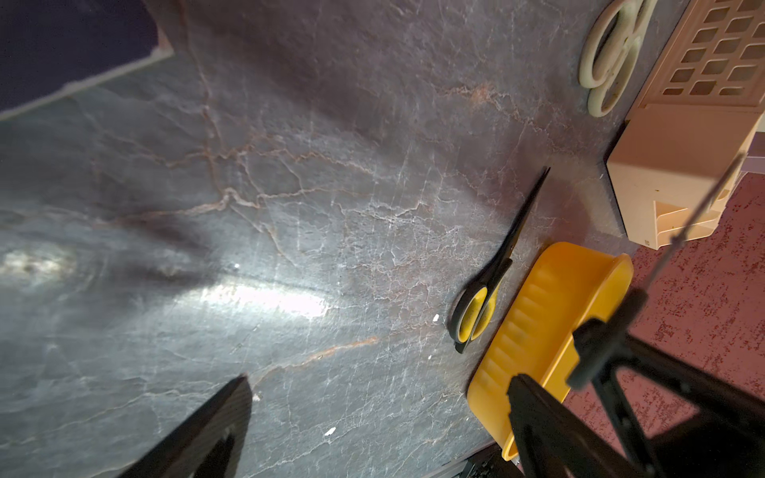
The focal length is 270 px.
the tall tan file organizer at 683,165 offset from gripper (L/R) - Right 30.1 cm
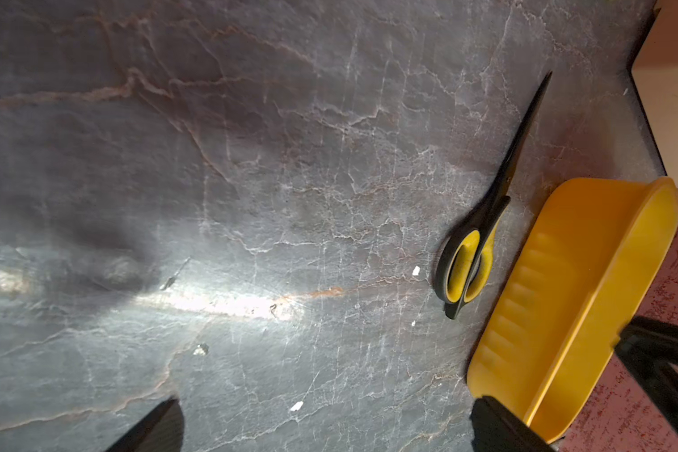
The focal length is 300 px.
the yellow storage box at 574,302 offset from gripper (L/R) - Right 19.0 cm
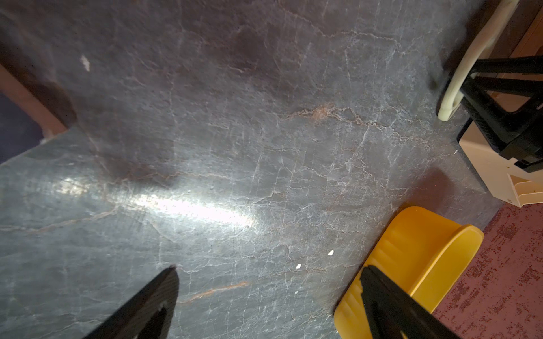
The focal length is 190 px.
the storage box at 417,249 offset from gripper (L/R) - Right 18.0 cm
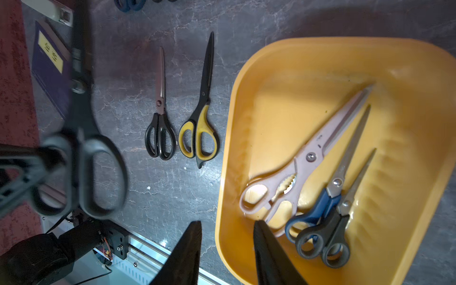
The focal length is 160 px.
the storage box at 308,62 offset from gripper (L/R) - Right 8.2 cm
